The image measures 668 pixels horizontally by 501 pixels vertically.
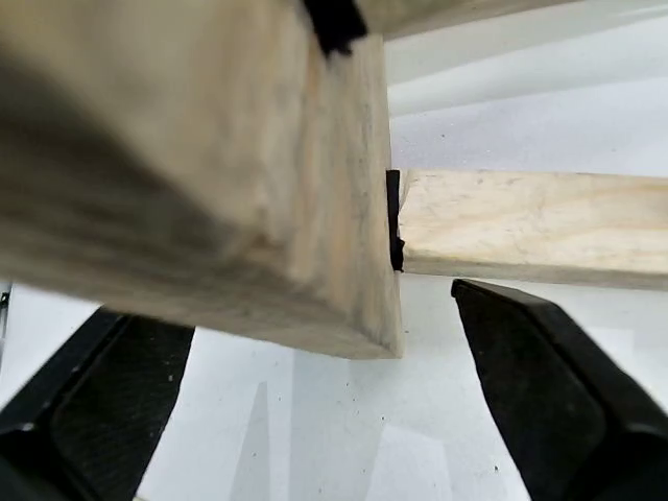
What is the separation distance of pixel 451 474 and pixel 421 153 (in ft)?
0.454

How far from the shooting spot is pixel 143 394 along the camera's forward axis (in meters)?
0.068

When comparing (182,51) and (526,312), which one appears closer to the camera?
(182,51)

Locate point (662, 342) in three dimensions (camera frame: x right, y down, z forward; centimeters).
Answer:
(11.9, 2.6, 11.2)

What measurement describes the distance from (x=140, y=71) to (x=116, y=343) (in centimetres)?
5.0

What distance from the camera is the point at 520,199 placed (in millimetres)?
109

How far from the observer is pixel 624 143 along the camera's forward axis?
0.136 metres

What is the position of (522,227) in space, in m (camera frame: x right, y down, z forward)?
(0.066, -0.015, 0.109)

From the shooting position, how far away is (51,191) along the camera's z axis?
3.6 cm

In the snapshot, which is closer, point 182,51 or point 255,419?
point 182,51

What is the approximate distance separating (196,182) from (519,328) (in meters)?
0.067

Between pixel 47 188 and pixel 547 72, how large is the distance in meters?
0.203

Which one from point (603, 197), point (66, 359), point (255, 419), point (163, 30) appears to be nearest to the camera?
point (163, 30)

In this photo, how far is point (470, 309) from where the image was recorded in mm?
87

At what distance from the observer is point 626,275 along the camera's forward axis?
0.345ft

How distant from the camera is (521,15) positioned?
171mm

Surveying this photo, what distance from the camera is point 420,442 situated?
12.2 centimetres

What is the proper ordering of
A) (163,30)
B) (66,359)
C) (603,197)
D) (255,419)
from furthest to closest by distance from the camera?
1. (255,419)
2. (603,197)
3. (66,359)
4. (163,30)

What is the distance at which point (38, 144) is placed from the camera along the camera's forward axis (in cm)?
3.3

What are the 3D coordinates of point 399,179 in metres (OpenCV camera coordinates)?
(0.025, -0.034, 0.117)

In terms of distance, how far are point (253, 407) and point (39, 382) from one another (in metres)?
0.097

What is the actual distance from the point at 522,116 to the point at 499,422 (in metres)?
0.142

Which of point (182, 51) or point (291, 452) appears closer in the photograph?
point (182, 51)
